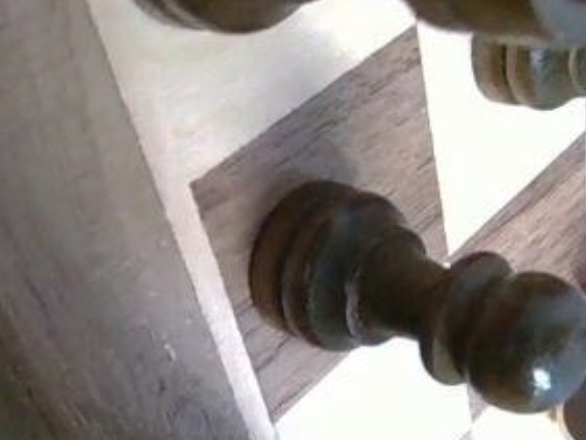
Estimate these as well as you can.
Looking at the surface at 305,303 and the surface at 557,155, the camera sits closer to the surface at 305,303.
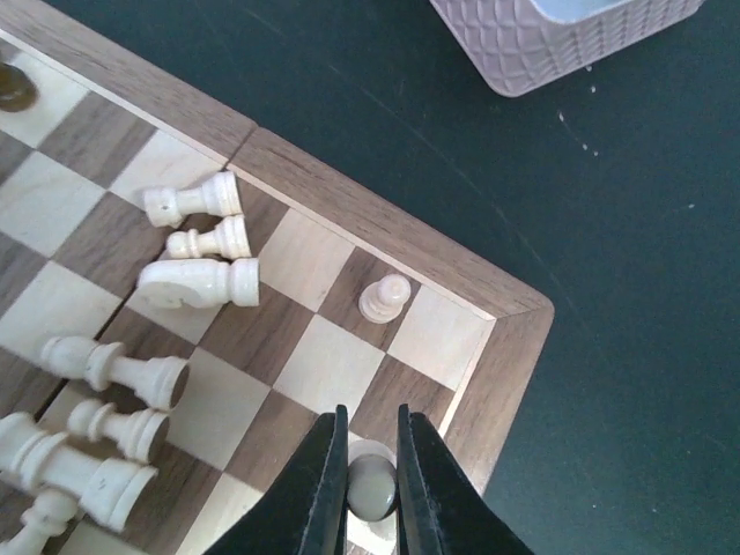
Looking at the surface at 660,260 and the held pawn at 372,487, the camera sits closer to the held pawn at 372,487.
